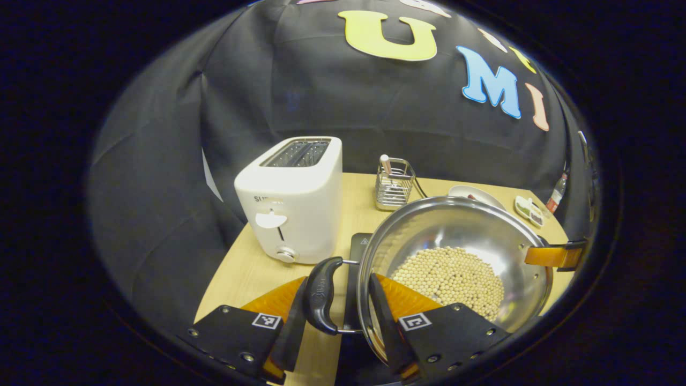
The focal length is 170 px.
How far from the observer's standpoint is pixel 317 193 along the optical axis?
18.4cm

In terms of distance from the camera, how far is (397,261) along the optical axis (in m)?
0.207

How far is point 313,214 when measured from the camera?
7.81 inches

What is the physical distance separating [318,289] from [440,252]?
0.676ft

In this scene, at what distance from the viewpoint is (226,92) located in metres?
0.393

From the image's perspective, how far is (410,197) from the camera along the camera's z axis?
48.0 centimetres

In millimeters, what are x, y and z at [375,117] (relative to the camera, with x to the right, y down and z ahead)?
(105, -291, 495)

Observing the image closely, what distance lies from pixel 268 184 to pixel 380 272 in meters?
0.167

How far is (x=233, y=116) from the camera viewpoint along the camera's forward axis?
0.458 metres

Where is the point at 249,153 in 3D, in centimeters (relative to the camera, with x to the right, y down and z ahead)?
(-34.9, -18.3, 55.3)

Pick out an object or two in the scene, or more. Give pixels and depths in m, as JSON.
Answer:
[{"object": "black side handle", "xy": [320, 295], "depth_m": 0.099}]

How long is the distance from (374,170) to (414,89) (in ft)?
1.221

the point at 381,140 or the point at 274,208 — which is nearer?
the point at 274,208

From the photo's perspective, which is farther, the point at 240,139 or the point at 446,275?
the point at 240,139

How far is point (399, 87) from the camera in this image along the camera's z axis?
16.65 inches

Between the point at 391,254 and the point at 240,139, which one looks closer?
the point at 391,254

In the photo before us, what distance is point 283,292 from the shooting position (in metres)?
0.099

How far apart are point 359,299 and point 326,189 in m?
0.138
